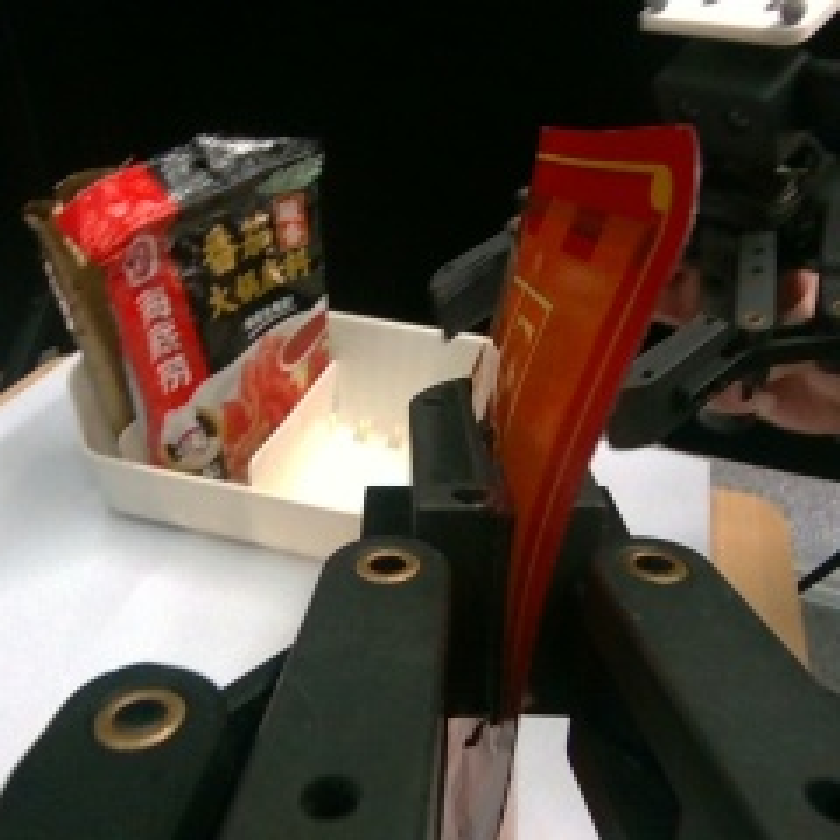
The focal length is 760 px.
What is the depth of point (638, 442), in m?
0.209
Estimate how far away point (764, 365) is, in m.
0.217
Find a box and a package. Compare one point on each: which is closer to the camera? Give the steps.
Box: pixel (337, 453), depth: about 51.2 cm
Package: pixel (197, 232), depth: about 39.5 cm
Compare the depths: 39.5 < 51.2
Closer: package
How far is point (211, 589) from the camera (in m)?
0.417
